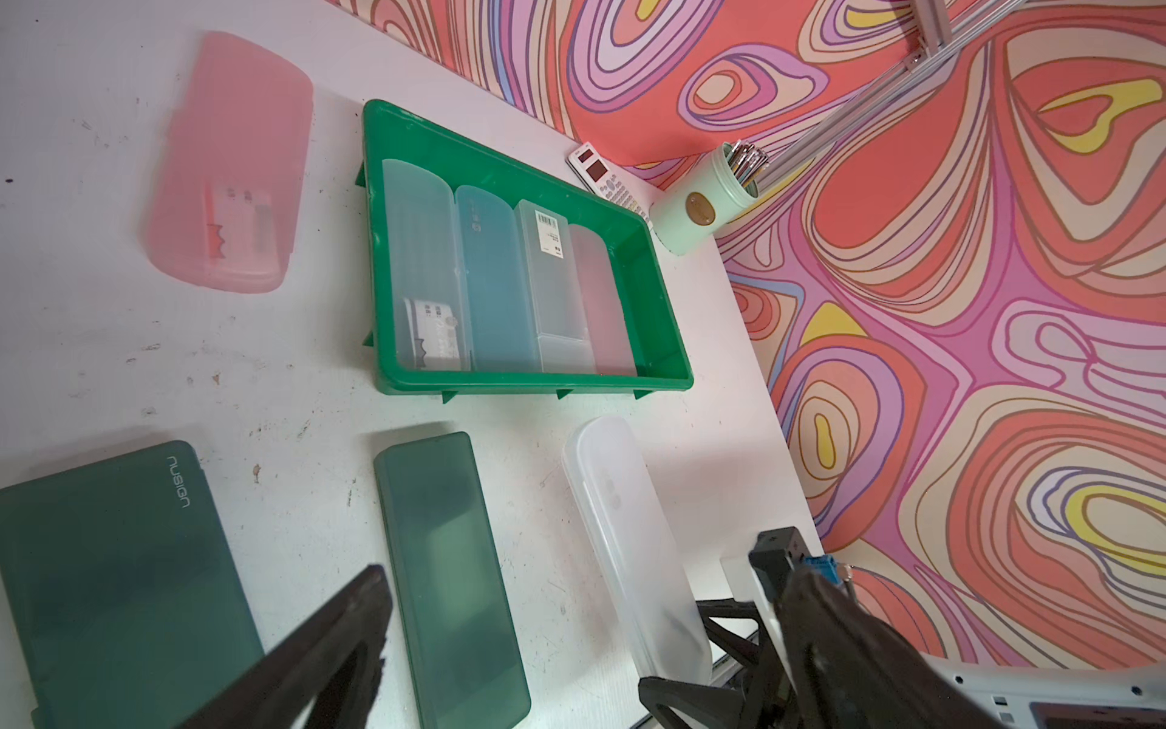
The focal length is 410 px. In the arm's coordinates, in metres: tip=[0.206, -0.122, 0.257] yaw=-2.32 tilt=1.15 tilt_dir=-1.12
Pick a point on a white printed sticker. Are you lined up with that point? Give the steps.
White printed sticker: at (431, 317)
Where the gripper would land if lowered vertically: (337, 612)
Gap right in the picture ≈ 0.004 m
Gap up in the picture ≈ 0.194 m
Picture right, in the arm's axes = (cos(yaw), sin(yaw)) = (cos(-2.32), sin(-2.32)) = (-0.681, -0.732)
Picture up, in the arm's axes = (-sin(yaw), cos(yaw)) = (0.732, -0.681)
Move = gap right · picture right + gap up · picture up = 0.004 · (-0.681, -0.732) + 0.194 · (0.732, -0.681) = (0.139, -0.135) m
New position = tip + move = (0.206, -0.122) + (0.139, -0.135) = (0.345, -0.257) m
Length of the move = √(0.139² + (-0.135)²) = 0.194 m
Lined up (within 0.02 m)? 0.194 ≥ 0.02, so no
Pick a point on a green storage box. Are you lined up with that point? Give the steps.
Green storage box: at (402, 138)
Where the gripper would land if lowered vertically: (337, 612)
Gap right in the picture ≈ -0.057 m (measured in the arm's xy plane; from this camera angle, the point appears right of the landing spot)
Gap up in the picture ≈ 0.349 m
Picture right, in the arm's axes = (cos(yaw), sin(yaw)) = (cos(-2.32), sin(-2.32)) = (-0.681, -0.732)
Picture up, in the arm's axes = (-sin(yaw), cos(yaw)) = (0.732, -0.681)
Move = gap right · picture right + gap up · picture up = -0.057 · (-0.681, -0.732) + 0.349 · (0.732, -0.681) = (0.294, -0.196) m
New position = tip + move = (0.206, -0.122) + (0.294, -0.196) = (0.500, -0.318) m
Length of the move = √(0.294² + (-0.196)²) = 0.353 m
Lined up (within 0.02 m)? 0.353 ≥ 0.02, so no
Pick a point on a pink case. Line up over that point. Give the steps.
Pink case: at (220, 223)
Where the gripper would land if lowered vertically: (337, 612)
Gap right in the picture ≈ -0.139 m
Gap up in the picture ≈ 0.212 m
Picture right, in the arm's axes = (cos(yaw), sin(yaw)) = (cos(-2.32), sin(-2.32)) = (-0.681, -0.732)
Picture up, in the arm's axes = (-sin(yaw), cos(yaw)) = (0.732, -0.681)
Move = gap right · picture right + gap up · picture up = -0.139 · (-0.681, -0.732) + 0.212 · (0.732, -0.681) = (0.250, -0.043) m
New position = tip + move = (0.206, -0.122) + (0.250, -0.043) = (0.456, -0.165) m
Length of the move = √(0.250² + (-0.043)²) = 0.254 m
Lined up before moving (within 0.02 m)? 0.254 ≥ 0.02, so no
